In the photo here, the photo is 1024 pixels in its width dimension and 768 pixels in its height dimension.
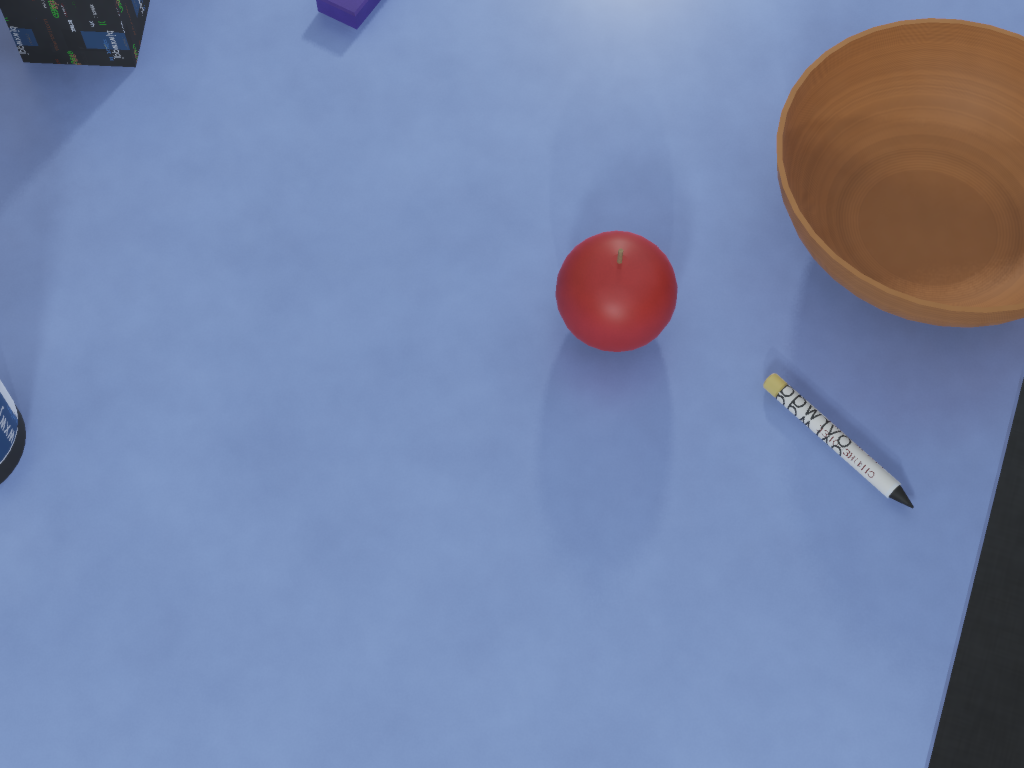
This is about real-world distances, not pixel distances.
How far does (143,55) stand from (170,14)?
3.3cm

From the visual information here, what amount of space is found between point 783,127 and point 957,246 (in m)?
0.124

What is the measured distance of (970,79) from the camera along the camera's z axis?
865 millimetres

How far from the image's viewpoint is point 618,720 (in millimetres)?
736

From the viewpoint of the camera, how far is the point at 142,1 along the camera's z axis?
923 millimetres

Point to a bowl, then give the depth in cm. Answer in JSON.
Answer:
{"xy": [913, 169], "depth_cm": 87.6}

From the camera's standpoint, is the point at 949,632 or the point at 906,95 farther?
the point at 906,95

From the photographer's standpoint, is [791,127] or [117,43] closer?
[791,127]

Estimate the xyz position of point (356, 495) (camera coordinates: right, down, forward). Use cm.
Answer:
(-7.8, 5.6, 79.0)

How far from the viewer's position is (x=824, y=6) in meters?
0.937

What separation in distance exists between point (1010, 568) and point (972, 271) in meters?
0.789

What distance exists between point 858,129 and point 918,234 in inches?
2.68

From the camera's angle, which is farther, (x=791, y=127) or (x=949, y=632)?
(x=791, y=127)

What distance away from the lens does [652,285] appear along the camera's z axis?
30.92 inches

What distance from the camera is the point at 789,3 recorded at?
3.078 ft

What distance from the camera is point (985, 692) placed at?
1.497 metres

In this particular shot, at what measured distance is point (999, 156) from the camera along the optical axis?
0.870m

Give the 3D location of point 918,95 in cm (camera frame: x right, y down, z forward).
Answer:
(22.5, -16.0, 87.3)
